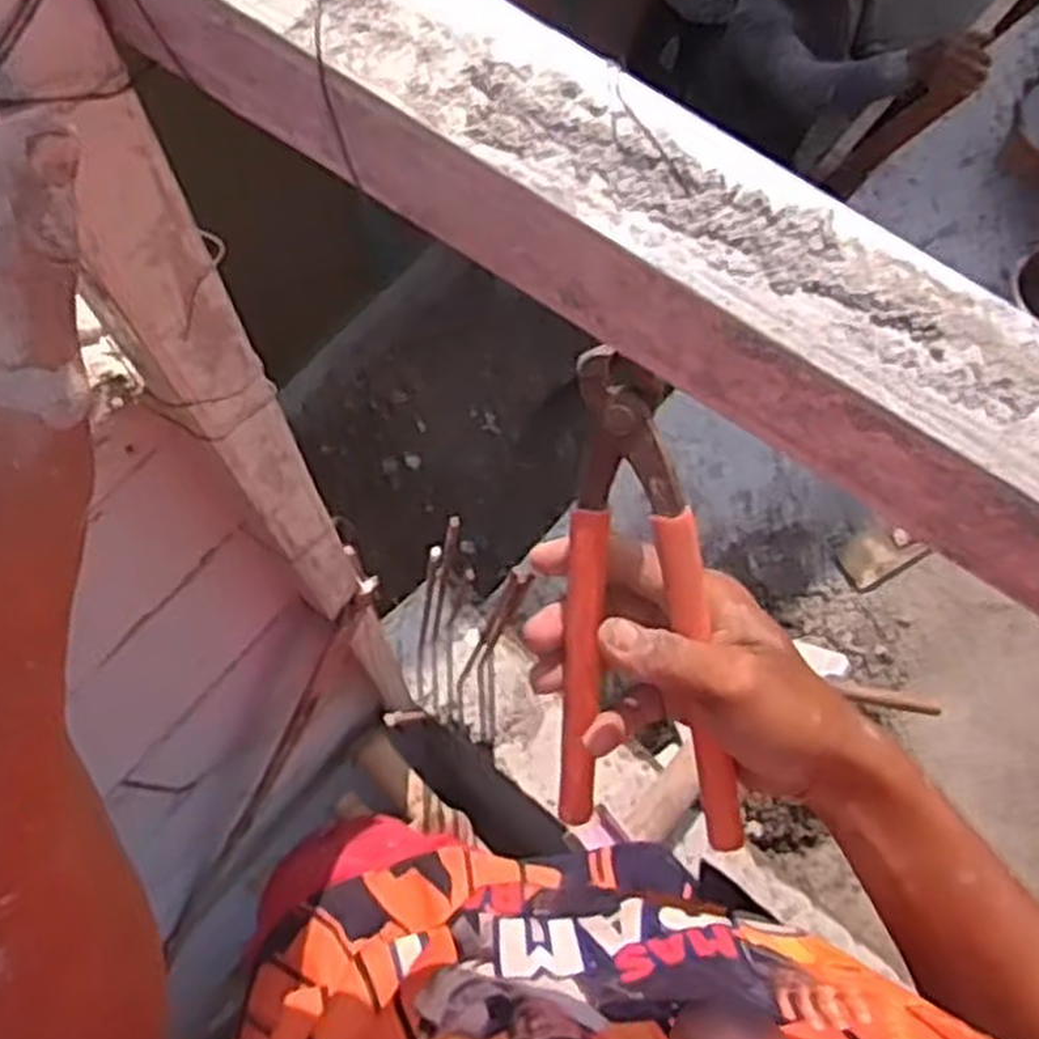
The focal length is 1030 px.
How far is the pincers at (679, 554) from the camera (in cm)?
42.4
